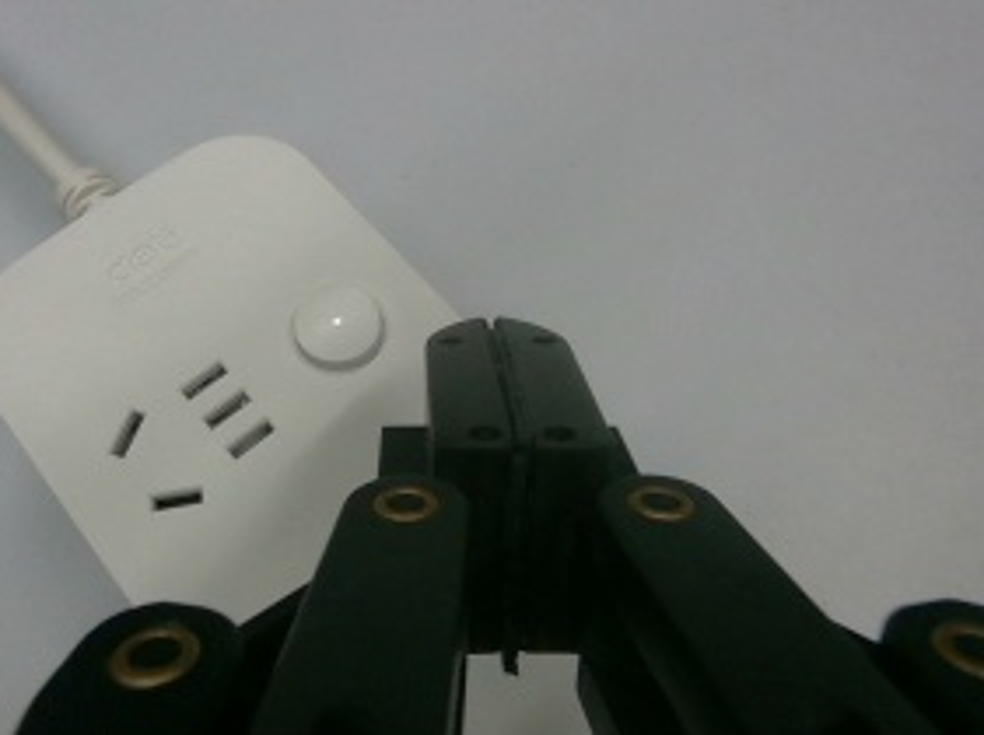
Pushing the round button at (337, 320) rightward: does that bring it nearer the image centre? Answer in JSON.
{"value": "yes"}
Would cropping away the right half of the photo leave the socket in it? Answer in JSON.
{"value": "yes"}
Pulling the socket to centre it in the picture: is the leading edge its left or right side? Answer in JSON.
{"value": "right"}
